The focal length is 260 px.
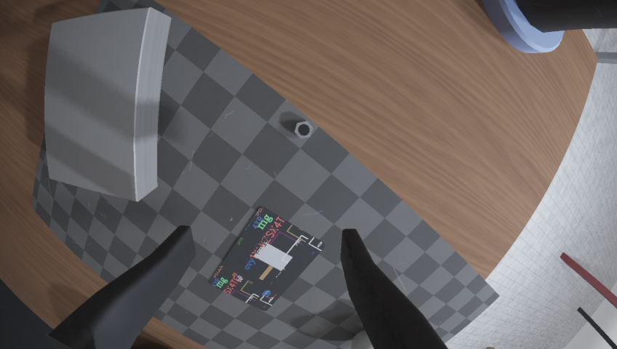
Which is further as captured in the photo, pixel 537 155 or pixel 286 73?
pixel 537 155

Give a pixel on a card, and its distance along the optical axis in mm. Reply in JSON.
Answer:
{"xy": [265, 260], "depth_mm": 184}

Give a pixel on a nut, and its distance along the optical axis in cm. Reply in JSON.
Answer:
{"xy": [299, 134], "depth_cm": 15.3}

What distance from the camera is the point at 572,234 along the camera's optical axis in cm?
108.4

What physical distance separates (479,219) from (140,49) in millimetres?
265

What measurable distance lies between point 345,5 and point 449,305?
0.271m

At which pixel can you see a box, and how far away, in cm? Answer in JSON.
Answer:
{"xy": [105, 100], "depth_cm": 11.7}

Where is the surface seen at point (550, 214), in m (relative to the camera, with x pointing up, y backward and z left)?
(-0.220, -1.011, -1.342)

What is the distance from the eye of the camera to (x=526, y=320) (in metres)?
1.317

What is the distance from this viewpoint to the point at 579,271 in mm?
934

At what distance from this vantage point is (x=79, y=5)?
0.118 metres

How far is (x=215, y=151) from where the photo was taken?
6.27 inches

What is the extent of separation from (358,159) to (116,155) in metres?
0.151

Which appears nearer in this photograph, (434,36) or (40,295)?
(434,36)

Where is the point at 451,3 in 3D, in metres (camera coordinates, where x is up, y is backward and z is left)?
(0.116, -0.134, -0.097)

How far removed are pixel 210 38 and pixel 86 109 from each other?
90 mm

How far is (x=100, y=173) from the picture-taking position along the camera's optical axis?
0.130 m

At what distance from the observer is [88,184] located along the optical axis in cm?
13.2

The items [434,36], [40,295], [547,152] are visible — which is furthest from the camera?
[40,295]

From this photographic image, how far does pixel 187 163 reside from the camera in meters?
0.161
